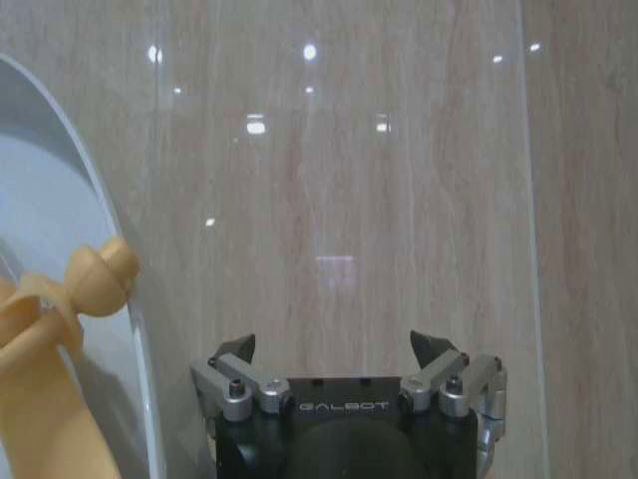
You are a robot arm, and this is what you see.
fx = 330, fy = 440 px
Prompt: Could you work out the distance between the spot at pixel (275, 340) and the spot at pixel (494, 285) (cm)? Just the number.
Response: 36.3

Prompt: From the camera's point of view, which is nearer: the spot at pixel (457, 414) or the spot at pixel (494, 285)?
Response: spot at pixel (457, 414)

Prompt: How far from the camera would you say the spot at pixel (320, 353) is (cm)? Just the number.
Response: 51.4

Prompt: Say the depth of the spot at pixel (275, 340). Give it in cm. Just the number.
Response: 51.1

